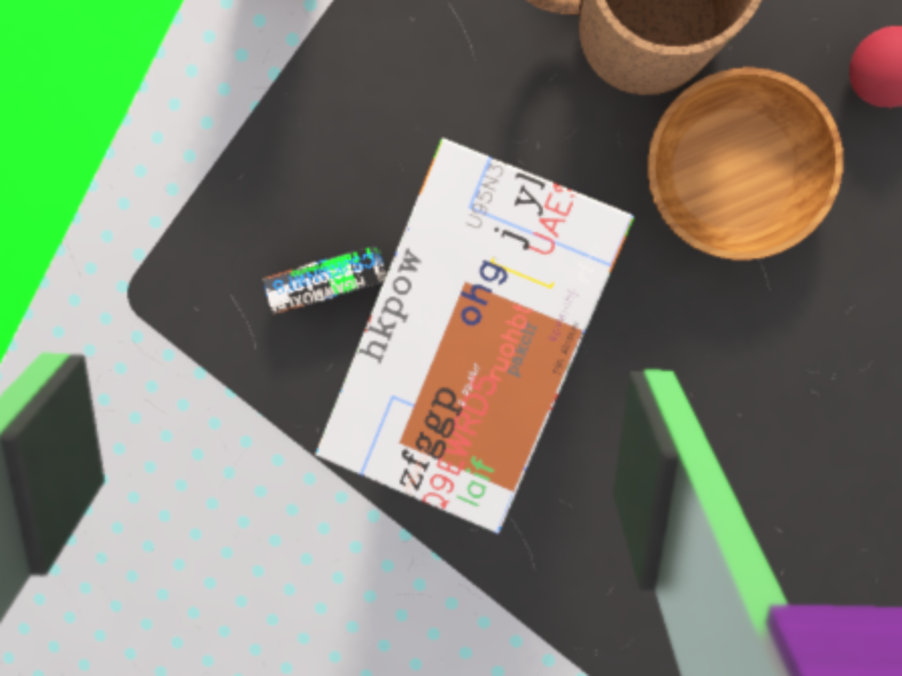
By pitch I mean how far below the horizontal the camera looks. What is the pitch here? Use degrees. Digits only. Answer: 82
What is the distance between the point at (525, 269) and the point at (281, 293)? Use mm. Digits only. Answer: 204
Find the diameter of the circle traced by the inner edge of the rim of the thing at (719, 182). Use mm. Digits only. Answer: 89
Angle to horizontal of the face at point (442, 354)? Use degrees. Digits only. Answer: 0
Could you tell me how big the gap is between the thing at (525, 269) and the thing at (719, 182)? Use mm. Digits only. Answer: 31
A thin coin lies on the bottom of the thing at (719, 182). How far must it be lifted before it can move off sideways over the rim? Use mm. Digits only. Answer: 25
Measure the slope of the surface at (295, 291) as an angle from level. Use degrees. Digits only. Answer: 0
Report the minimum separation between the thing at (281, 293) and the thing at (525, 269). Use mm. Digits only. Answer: 24
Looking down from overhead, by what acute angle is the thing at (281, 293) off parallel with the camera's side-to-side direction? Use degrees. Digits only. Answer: 16
